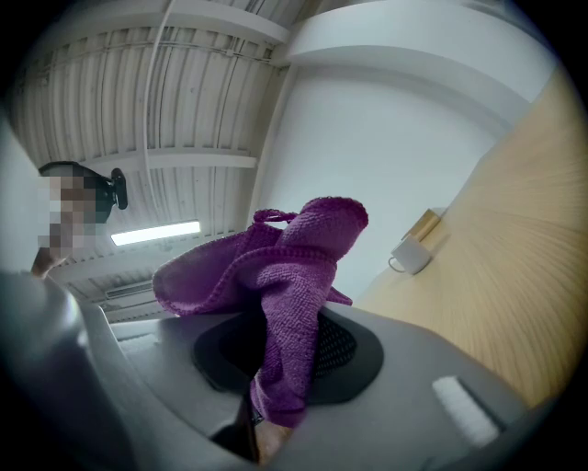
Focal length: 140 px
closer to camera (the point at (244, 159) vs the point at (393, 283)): The point at (393, 283)
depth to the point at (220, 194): 2.00m
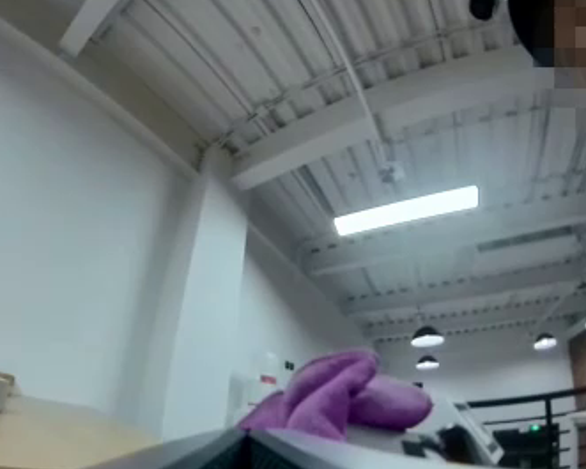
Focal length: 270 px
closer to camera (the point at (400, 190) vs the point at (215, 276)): The point at (215, 276)
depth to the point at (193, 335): 1.33m
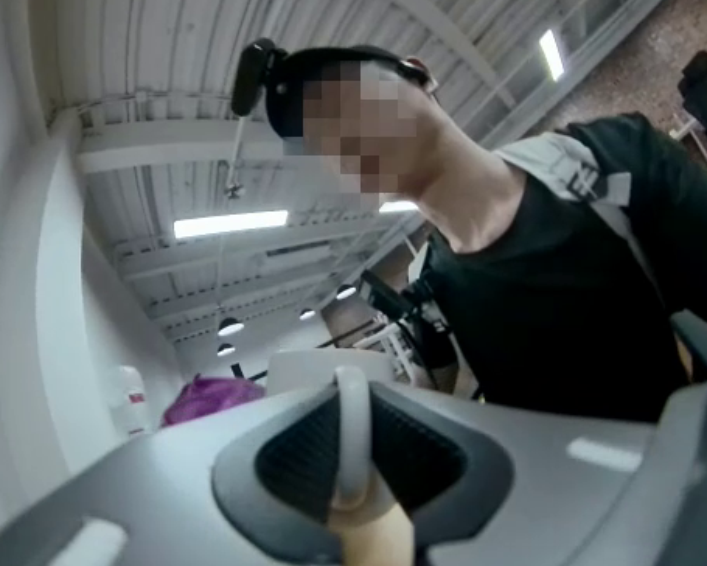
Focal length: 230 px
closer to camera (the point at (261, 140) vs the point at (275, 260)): The point at (261, 140)
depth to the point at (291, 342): 5.27m
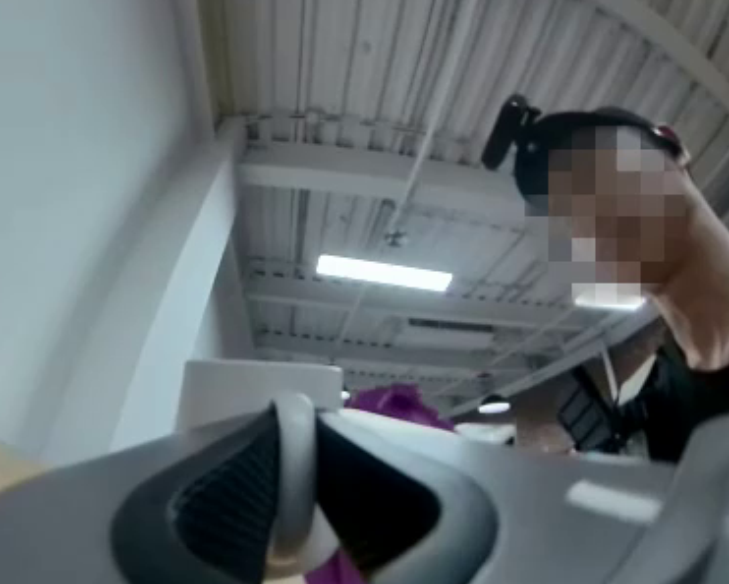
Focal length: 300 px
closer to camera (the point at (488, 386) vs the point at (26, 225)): The point at (26, 225)
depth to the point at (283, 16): 1.20m
